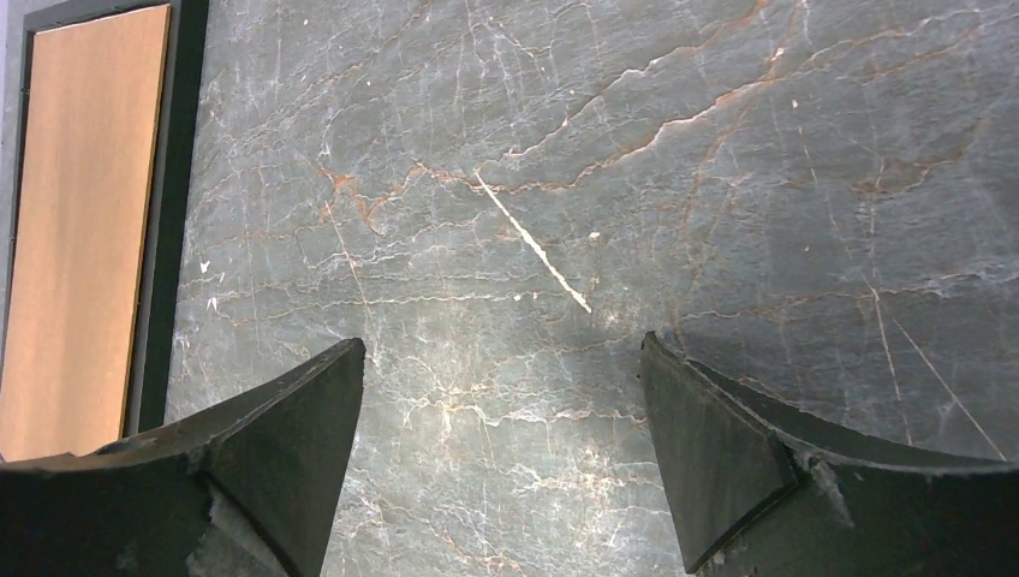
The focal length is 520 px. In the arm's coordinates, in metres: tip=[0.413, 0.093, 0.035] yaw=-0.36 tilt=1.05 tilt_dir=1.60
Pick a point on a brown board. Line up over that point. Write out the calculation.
Brown board: at (96, 59)
Where the gripper would land: (550, 343)
Error right in the picture ≈ -0.376 m
Error up in the picture ≈ 0.198 m
Picture right, in the arm's axes = (cos(yaw), sin(yaw)) = (cos(-0.36), sin(-0.36)) = (0.936, -0.352)
Picture up, in the arm's axes = (-sin(yaw), cos(yaw)) = (0.352, 0.936)
Move = error right × picture right + error up × picture up = -0.376 × (0.936, -0.352) + 0.198 × (0.352, 0.936) = (-0.282, 0.318) m
Target = tip + move = (0.413, 0.093) + (-0.282, 0.318) = (0.131, 0.411) m
Distance to move = √((-0.282)² + 0.318²) = 0.425 m
Lined up before the move (within 0.02 m)? 0.425 ≥ 0.02, so no
